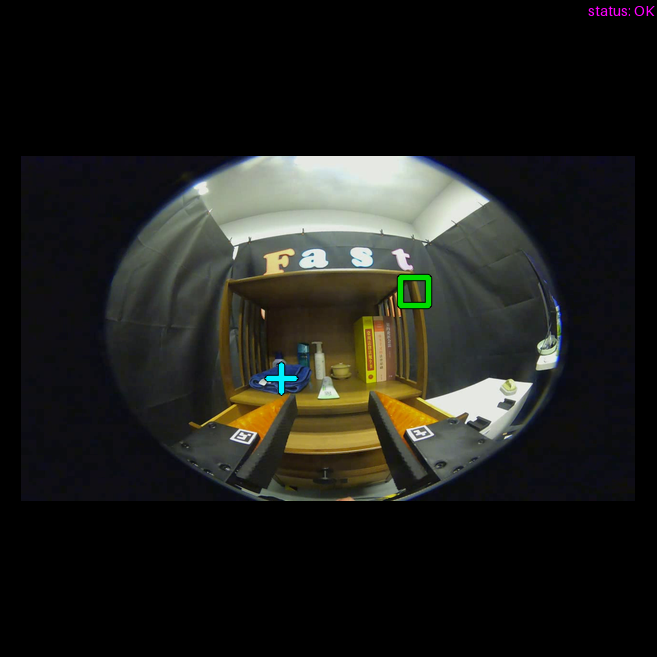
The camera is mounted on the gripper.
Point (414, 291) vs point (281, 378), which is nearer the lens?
Point (414, 291)

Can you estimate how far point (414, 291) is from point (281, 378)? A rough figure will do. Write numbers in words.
Twenty-one inches

